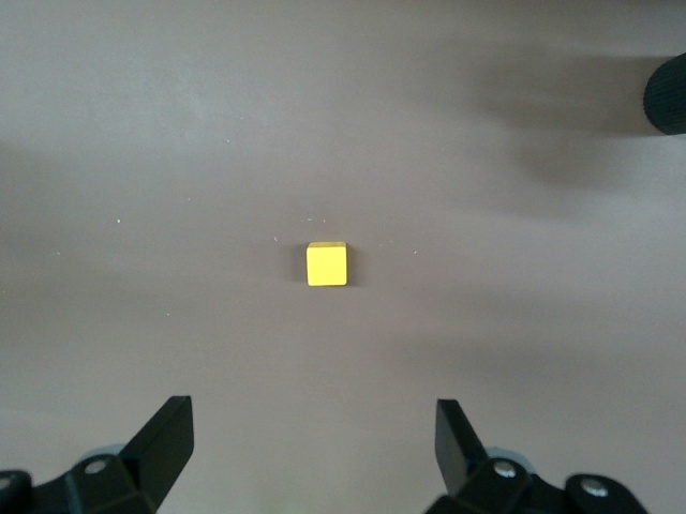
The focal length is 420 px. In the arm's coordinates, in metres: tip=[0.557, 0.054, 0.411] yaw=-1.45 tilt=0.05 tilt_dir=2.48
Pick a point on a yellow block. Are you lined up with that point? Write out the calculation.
Yellow block: pixel (327, 257)
Spot straight below the gripper: (344, 262)
Offset right in the picture ≈ -0.021 m
Offset up in the picture ≈ 0.007 m
Picture right, in the arm's axes = (cos(yaw), sin(yaw)) = (cos(-1.45), sin(-1.45)) = (0.121, -0.993)
Picture up, in the arm's axes = (-sin(yaw), cos(yaw)) = (0.993, 0.121)
Move = offset right · picture right + offset up · picture up = -0.021 · (0.121, -0.993) + 0.007 · (0.993, 0.121) = (0.004, 0.022) m
Target = tip + move = (0.557, 0.054) + (0.004, 0.022) = (0.561, 0.076) m
Length of the move = √(0.004² + 0.022²) = 0.022 m
Lined up (within 0.02 m)? 0.022 ≥ 0.02, so no
